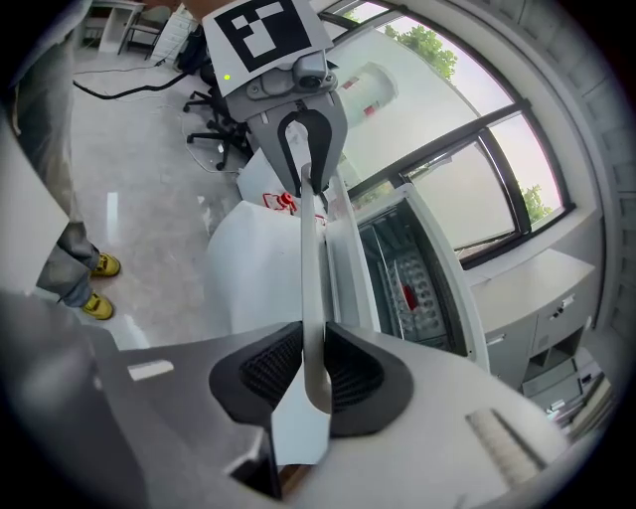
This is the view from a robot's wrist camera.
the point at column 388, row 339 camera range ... 2.8 in
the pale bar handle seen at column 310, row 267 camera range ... 5.0 in
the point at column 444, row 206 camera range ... 38.4 in
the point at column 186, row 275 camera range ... 25.3 in
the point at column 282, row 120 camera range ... 4.6 in
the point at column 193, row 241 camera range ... 28.5 in
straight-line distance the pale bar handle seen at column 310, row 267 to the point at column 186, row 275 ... 33.4 in
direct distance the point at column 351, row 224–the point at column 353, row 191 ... 44.1 in
